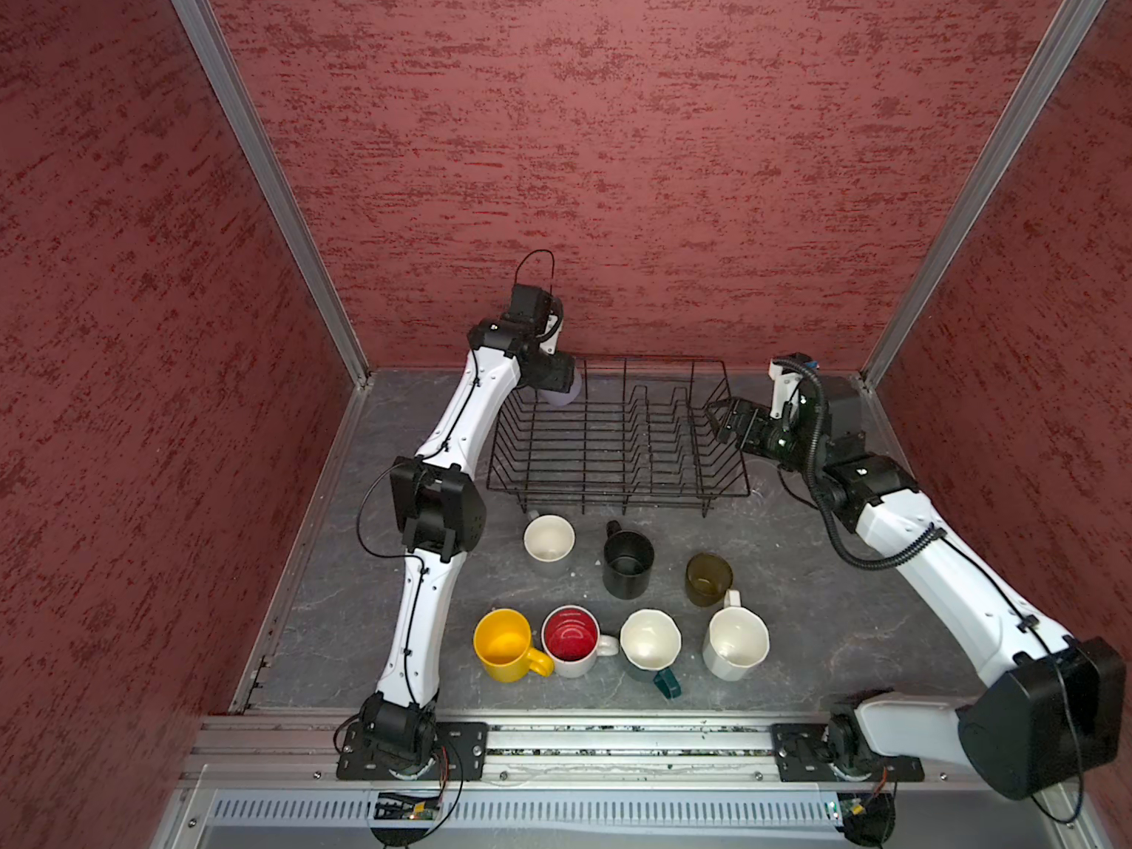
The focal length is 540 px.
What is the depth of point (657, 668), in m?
0.728
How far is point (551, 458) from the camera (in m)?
1.080
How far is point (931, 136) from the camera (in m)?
0.874
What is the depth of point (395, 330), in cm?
118.4
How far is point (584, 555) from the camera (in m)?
0.953
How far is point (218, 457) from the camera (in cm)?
80.2
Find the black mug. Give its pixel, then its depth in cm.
(628, 556), 91.3 cm
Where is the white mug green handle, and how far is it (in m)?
(651, 639), 0.825 m
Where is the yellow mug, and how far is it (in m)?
(503, 638), 0.840 m
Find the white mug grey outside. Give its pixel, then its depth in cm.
(546, 537), 90.9 cm
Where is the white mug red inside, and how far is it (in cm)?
(572, 637), 85.6 cm
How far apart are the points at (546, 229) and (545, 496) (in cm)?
50.0
